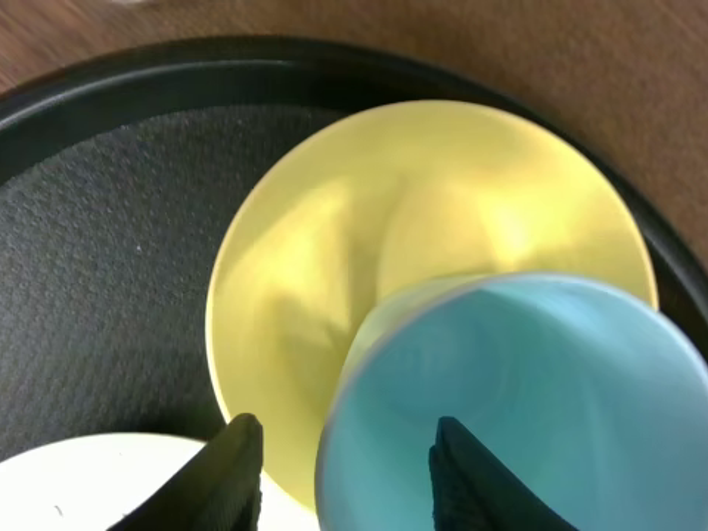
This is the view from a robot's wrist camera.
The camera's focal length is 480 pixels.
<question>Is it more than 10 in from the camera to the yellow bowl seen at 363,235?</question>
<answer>nope</answer>
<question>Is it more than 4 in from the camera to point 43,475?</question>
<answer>yep</answer>
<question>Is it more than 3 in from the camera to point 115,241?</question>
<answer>yep</answer>
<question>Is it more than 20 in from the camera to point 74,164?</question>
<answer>nope</answer>
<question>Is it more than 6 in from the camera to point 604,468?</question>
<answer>nope</answer>
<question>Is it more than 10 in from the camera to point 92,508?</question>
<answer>nope</answer>
